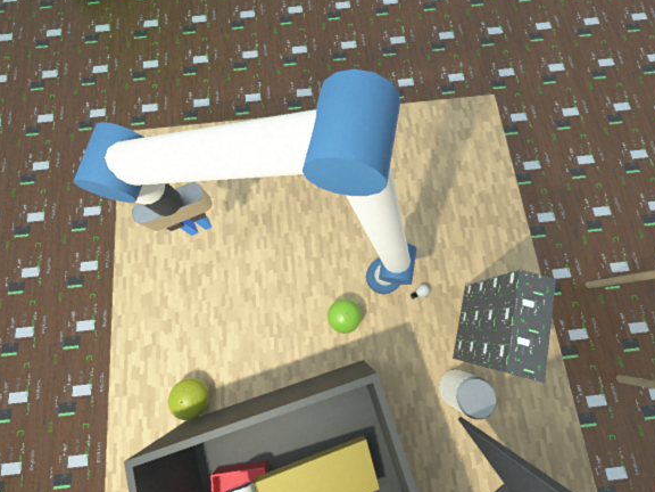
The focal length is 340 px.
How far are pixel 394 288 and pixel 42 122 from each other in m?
1.922

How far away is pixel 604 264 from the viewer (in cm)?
150.5

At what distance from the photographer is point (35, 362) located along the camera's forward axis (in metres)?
1.418

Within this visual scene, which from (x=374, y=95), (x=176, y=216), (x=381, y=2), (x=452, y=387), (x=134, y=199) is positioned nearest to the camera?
(x=374, y=95)

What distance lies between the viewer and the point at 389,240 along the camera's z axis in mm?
414

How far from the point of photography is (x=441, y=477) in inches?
27.73

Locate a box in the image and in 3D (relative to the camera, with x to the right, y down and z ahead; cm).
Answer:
(318, 481), at (-1.6, 42.9, 63.7)

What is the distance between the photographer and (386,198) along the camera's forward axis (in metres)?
0.307

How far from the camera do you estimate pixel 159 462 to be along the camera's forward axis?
582 millimetres

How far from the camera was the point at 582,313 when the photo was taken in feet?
4.784

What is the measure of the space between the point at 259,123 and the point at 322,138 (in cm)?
6.8

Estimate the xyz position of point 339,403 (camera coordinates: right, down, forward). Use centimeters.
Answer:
(2.5, 33.2, 73.3)

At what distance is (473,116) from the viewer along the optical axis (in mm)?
889

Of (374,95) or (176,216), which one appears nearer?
(374,95)

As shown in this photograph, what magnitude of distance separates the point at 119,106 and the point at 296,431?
173.6 centimetres

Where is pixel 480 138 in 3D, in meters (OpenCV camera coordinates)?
(0.389, -0.274, 0.875)

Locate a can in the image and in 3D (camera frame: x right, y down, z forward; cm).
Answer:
(469,394), at (25.9, 27.1, 63.7)

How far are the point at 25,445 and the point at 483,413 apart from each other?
169.8 cm
